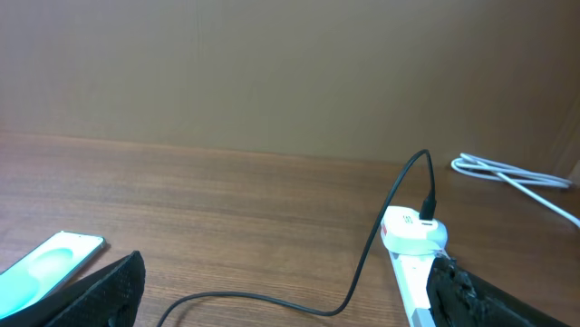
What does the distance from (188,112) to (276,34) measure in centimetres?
24.2

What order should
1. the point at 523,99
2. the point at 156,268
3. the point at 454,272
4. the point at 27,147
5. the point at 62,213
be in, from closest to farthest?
the point at 454,272
the point at 156,268
the point at 62,213
the point at 523,99
the point at 27,147

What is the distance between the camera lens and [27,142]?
629 millimetres

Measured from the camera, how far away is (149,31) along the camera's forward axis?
558 mm

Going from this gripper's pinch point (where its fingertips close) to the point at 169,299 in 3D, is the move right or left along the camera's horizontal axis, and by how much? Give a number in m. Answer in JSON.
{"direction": "left", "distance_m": 0.119}

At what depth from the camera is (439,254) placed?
1.099 feet

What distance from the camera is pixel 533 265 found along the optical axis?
0.373 meters

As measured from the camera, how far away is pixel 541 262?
0.377 metres

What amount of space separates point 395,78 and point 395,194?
224 millimetres

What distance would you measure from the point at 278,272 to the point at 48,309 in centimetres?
29.8

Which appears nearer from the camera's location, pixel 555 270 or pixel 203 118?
pixel 555 270

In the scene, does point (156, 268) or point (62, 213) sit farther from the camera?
point (62, 213)

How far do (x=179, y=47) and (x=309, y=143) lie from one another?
320 mm

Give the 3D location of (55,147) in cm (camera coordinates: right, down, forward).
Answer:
(-48.7, -3.1, 61.3)

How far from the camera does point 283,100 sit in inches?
23.55

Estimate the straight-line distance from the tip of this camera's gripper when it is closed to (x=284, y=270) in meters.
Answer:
0.264

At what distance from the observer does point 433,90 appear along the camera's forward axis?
22.41 inches

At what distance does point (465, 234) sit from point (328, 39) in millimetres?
396

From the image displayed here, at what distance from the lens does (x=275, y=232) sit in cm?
40.6

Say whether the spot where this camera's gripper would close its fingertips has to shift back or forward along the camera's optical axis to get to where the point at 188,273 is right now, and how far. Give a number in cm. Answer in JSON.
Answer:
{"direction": "forward", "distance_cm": 23.4}

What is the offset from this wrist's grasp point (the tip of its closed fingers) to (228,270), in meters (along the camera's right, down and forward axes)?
(-0.067, 0.089, 0.243)

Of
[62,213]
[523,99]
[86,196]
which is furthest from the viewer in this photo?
[523,99]

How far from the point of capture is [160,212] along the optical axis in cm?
43.0

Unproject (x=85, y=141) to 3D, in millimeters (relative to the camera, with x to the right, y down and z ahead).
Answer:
(-450, -48, 651)

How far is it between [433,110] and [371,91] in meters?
0.133

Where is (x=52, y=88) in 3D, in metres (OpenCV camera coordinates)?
(-0.502, -0.158, 0.622)
